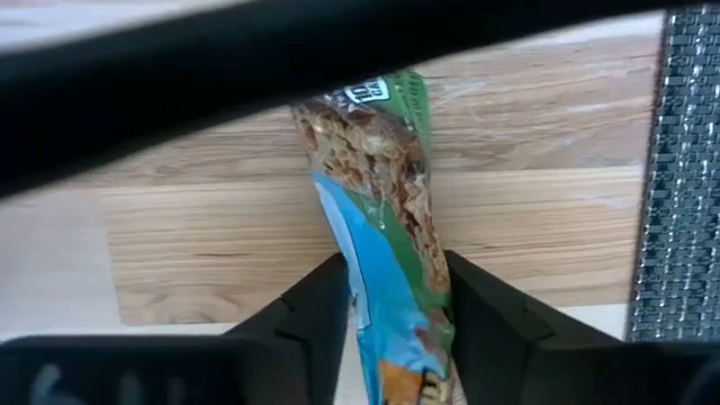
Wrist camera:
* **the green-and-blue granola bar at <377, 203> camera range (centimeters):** 8.7
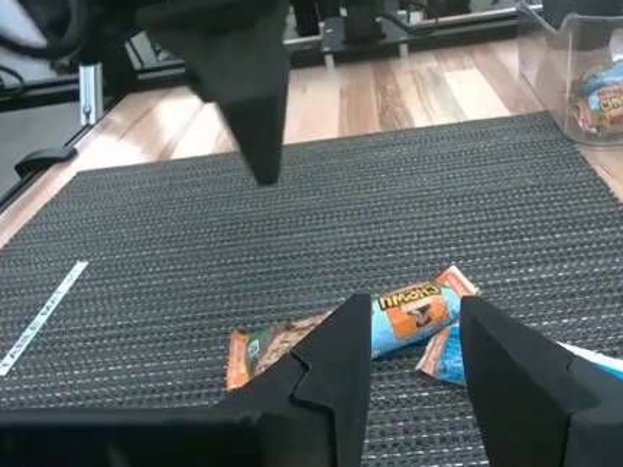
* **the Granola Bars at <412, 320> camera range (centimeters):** 23.9
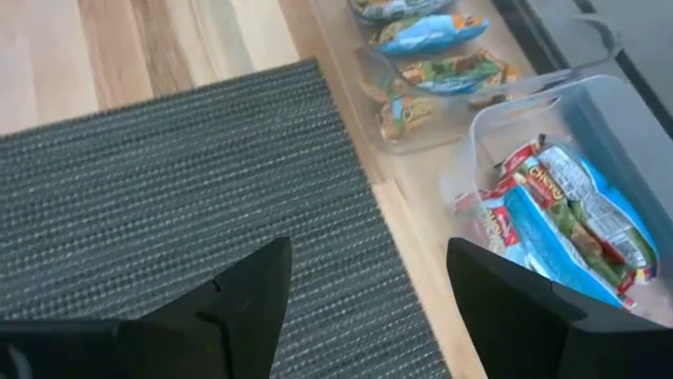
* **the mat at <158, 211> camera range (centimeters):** 26.0
